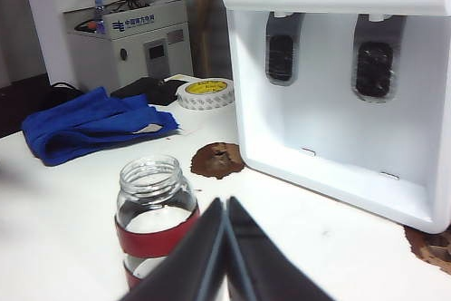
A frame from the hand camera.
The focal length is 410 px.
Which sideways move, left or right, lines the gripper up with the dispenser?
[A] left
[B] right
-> [B]
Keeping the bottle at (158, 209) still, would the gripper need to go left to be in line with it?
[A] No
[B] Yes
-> [B]
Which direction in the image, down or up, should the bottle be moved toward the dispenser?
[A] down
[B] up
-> [B]
